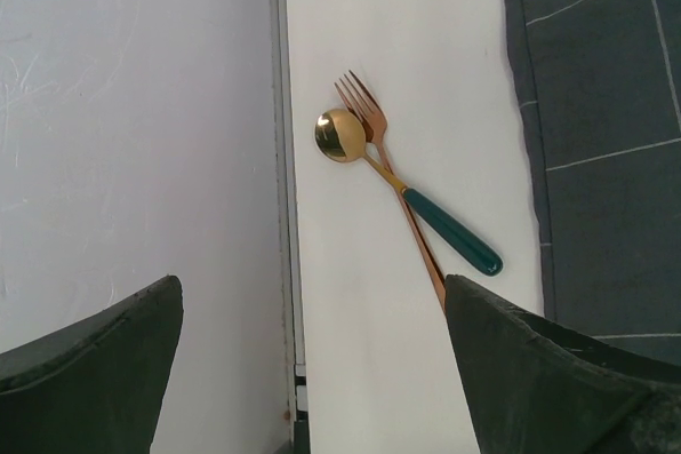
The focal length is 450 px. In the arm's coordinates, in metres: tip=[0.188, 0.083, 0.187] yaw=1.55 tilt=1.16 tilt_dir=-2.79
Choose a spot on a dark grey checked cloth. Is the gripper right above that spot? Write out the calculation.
Dark grey checked cloth: at (593, 21)
Going straight down, the gripper lands at: (491, 290)
Error right in the picture ≈ 0.072 m
Error up in the picture ≈ 0.154 m
Picture right, in the arm's axes = (cos(yaw), sin(yaw)) = (cos(1.55), sin(1.55)) = (0.021, 1.000)
Picture up, in the arm's axes = (-sin(yaw), cos(yaw)) = (-1.000, 0.021)
Move = error right · picture right + error up · picture up = 0.072 · (0.021, 1.000) + 0.154 · (-1.000, 0.021) = (-0.152, 0.075) m
Target = tip + move = (0.188, 0.083) + (-0.152, 0.075) = (0.036, 0.158) m
Distance to move = √((-0.152)² + 0.075²) = 0.169 m
Lined up (within 0.02 m)? 0.169 ≥ 0.02, so no
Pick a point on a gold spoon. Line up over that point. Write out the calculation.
Gold spoon: at (339, 132)
Going straight down, the gripper lands at: (491, 290)
Error right in the picture ≈ -0.102 m
Error up in the picture ≈ 0.125 m
Picture right, in the arm's axes = (cos(yaw), sin(yaw)) = (cos(1.55), sin(1.55)) = (0.021, 1.000)
Picture up, in the arm's axes = (-sin(yaw), cos(yaw)) = (-1.000, 0.021)
Move = error right · picture right + error up · picture up = -0.102 · (0.021, 1.000) + 0.125 · (-1.000, 0.021) = (-0.127, -0.099) m
Target = tip + move = (0.188, 0.083) + (-0.127, -0.099) = (0.061, -0.016) m
Distance to move = √((-0.127)² + (-0.099)²) = 0.161 m
Lined up already (within 0.02 m)? 0.161 ≥ 0.02, so no
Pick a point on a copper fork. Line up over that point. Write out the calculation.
Copper fork: at (359, 101)
Going straight down, the gripper lands at: (491, 290)
Error right in the picture ≈ -0.095 m
Error up in the picture ≈ 0.155 m
Picture right, in the arm's axes = (cos(yaw), sin(yaw)) = (cos(1.55), sin(1.55)) = (0.021, 1.000)
Picture up, in the arm's axes = (-sin(yaw), cos(yaw)) = (-1.000, 0.021)
Move = error right · picture right + error up · picture up = -0.095 · (0.021, 1.000) + 0.155 · (-1.000, 0.021) = (-0.157, -0.092) m
Target = tip + move = (0.188, 0.083) + (-0.157, -0.092) = (0.031, -0.009) m
Distance to move = √((-0.157)² + (-0.092)²) = 0.182 m
Lined up already (within 0.02 m)? 0.182 ≥ 0.02, so no
